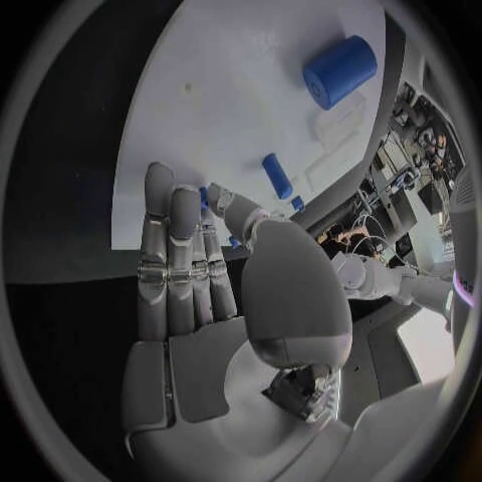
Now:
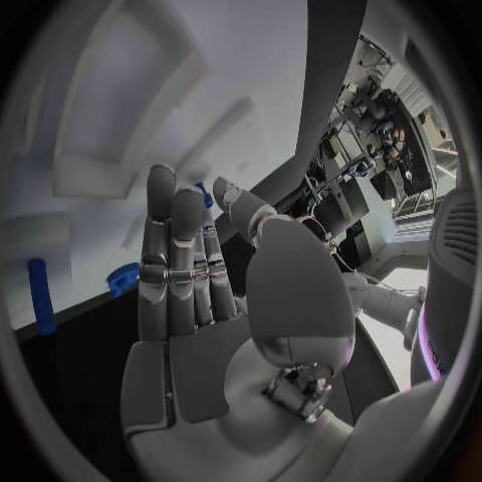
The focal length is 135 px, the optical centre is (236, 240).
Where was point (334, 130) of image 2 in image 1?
[381, 141]
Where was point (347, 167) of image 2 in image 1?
[395, 178]
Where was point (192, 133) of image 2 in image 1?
[339, 139]
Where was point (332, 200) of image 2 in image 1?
[383, 211]
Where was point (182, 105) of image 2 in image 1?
[343, 127]
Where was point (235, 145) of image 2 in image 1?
[346, 148]
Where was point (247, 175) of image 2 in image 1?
[340, 169]
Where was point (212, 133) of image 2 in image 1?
[344, 141]
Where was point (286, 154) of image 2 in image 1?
[359, 159]
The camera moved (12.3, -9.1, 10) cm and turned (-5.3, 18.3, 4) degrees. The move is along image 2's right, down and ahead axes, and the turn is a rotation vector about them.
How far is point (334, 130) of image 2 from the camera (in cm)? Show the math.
Match in image 1: (381, 141)
Lens distortion: too large to triangulate
Estimated depth ≈ 86.0 cm
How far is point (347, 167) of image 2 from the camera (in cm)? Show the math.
Match in image 1: (395, 178)
Lens distortion: too large to triangulate
Estimated depth ≈ 85.7 cm
